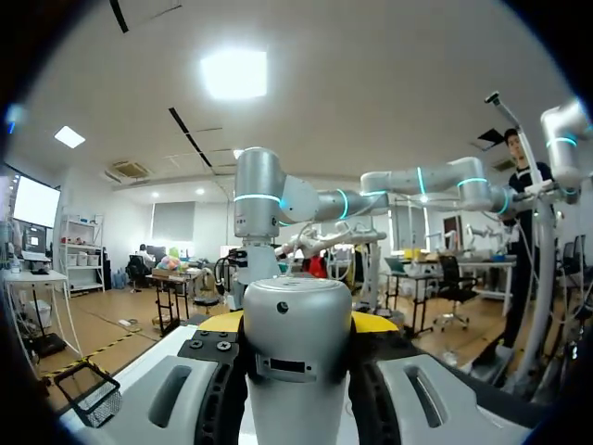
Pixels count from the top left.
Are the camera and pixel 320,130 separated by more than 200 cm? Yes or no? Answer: Yes
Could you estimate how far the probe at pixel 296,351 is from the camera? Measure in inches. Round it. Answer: Looks like 3 in.
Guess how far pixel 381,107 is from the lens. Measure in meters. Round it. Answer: Close to 1.89 m.
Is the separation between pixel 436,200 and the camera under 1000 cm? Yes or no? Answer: Yes
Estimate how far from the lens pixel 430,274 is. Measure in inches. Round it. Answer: Roughly 70 in from the viewpoint.
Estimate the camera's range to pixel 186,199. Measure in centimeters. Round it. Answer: 456 cm or so.
